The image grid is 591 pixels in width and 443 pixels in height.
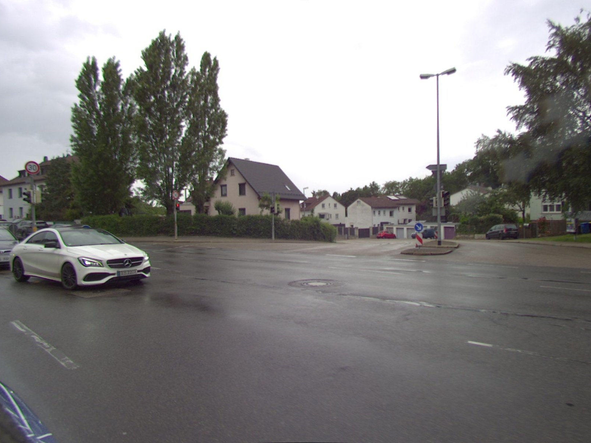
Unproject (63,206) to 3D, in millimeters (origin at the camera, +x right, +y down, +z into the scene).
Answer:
(-23580, -1454, 38250)

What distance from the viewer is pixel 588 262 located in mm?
12818

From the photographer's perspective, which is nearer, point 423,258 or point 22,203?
point 423,258

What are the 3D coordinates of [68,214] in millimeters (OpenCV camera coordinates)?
(-21334, -676, 35375)

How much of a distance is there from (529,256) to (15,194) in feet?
217

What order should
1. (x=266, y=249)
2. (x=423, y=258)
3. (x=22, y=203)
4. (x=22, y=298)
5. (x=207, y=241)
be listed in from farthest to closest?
(x=22, y=203)
(x=207, y=241)
(x=266, y=249)
(x=423, y=258)
(x=22, y=298)

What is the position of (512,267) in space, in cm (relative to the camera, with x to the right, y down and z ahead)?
(704, 145, 1174)

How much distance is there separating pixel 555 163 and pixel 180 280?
27584 mm

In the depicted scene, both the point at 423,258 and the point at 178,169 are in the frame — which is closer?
the point at 423,258

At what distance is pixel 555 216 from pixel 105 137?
164 feet

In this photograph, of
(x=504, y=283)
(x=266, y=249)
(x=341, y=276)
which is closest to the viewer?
(x=504, y=283)

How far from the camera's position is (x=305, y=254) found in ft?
56.0

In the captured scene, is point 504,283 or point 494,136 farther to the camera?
point 494,136

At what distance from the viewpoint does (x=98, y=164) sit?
32.3m

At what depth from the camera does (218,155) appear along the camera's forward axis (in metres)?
30.8

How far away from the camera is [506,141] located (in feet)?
93.3

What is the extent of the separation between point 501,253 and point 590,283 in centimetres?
885

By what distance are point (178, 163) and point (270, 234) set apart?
1055cm

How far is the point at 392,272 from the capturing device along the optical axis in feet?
35.8

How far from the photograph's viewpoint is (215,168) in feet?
100

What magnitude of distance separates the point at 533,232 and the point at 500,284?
113 ft

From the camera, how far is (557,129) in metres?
24.7

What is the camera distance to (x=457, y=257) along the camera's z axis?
15472 mm
